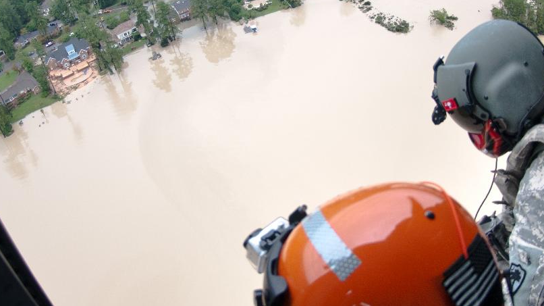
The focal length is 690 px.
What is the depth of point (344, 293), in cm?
81.5
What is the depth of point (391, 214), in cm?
84.0
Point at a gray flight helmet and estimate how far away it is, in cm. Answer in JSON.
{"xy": [495, 78], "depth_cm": 138.5}
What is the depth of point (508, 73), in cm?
137.9
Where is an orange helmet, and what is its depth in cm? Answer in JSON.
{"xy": [381, 296], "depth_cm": 81.2}
